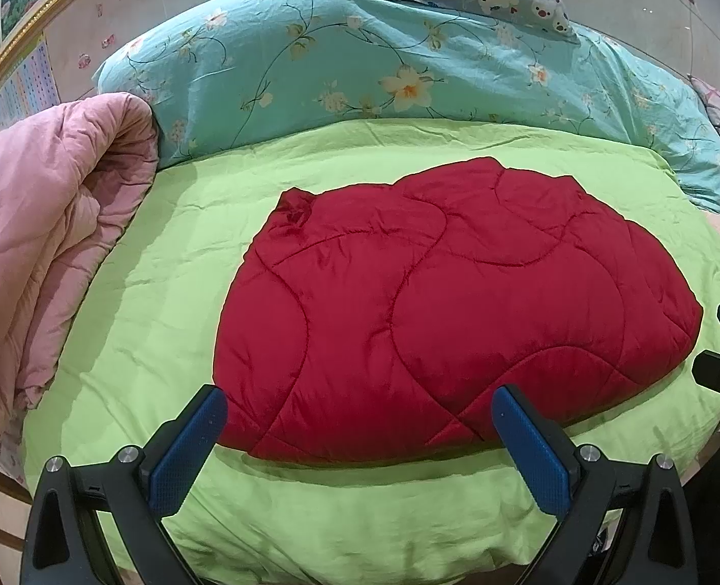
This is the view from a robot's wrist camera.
> closer to camera: the red quilted jacket near (446,314) or the green sheet near (161,288)? Use a full sentence.
Depth-wise, of the red quilted jacket near (446,314) and the green sheet near (161,288), the nearer is the red quilted jacket.
> Can you estimate how far the red quilted jacket near (446,314) is from the green sheet near (161,288), in mm? Use a full sentence.
The straight-line distance between the green sheet near (161,288) and the red quilted jacket near (446,314) is 384 millimeters.
> Is point (557,96) nearer the camera than point (217,511) is?
no
> Which object lies further away from the lens, point (247,359) or point (94,371)? Use a full sentence.
Of the pair point (247,359) and point (94,371), the one farther out is point (94,371).
